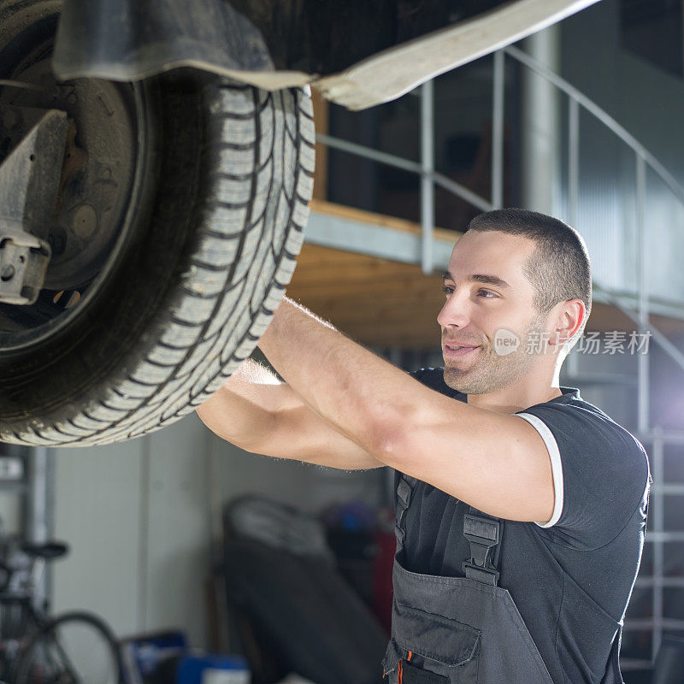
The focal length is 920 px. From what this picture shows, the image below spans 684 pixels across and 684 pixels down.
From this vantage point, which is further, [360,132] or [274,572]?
[360,132]

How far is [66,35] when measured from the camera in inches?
30.5

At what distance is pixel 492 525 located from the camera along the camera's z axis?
1.26m

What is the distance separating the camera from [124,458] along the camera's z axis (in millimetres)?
5277

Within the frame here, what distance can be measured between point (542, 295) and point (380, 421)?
0.37 metres

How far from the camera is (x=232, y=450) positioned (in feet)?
19.9

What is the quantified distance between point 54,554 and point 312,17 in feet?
12.3

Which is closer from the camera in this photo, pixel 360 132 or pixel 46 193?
pixel 46 193

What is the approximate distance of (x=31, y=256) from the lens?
3.08 feet

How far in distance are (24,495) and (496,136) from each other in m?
2.86

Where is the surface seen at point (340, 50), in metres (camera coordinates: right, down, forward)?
(0.00, -0.26, 0.83)

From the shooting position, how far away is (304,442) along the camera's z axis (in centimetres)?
148

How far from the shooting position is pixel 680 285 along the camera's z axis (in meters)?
5.54

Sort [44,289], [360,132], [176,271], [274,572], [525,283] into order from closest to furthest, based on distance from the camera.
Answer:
[176,271], [44,289], [525,283], [274,572], [360,132]

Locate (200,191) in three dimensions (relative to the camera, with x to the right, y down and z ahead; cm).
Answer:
(-13, -14, 83)

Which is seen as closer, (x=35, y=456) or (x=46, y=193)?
(x=46, y=193)

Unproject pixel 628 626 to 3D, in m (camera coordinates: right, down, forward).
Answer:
(1.26, 1.25, 4.07)

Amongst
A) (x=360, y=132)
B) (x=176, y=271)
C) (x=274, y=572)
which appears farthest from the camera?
(x=360, y=132)

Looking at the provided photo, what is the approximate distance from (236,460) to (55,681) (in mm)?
2085

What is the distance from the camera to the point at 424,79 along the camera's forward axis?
860 millimetres

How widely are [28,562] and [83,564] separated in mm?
863

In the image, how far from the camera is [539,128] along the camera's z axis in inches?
179

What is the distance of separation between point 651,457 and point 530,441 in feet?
15.9
